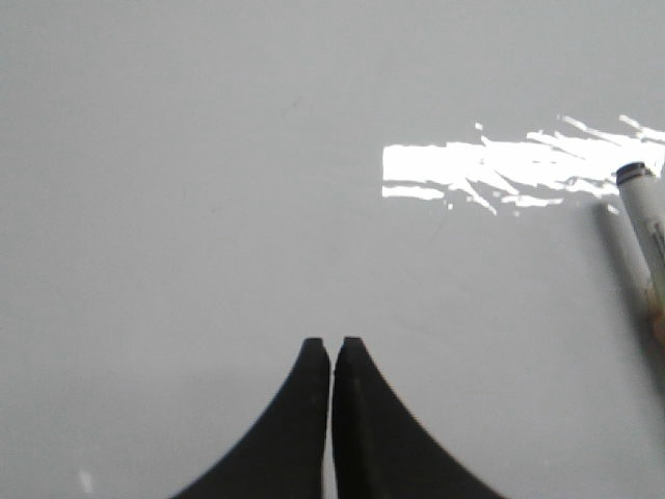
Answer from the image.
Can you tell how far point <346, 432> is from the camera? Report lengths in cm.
8.5

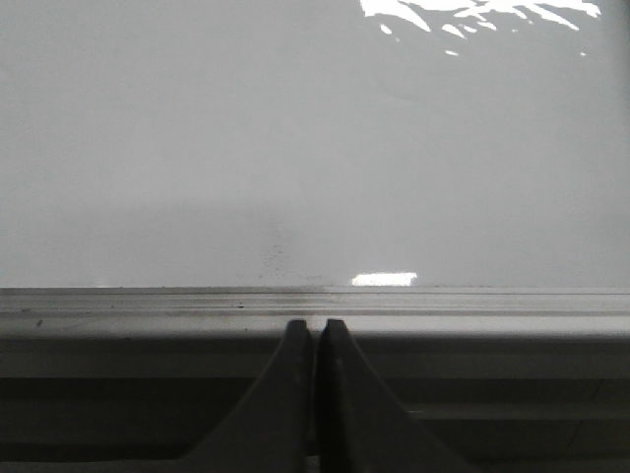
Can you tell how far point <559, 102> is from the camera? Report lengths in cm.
20.3

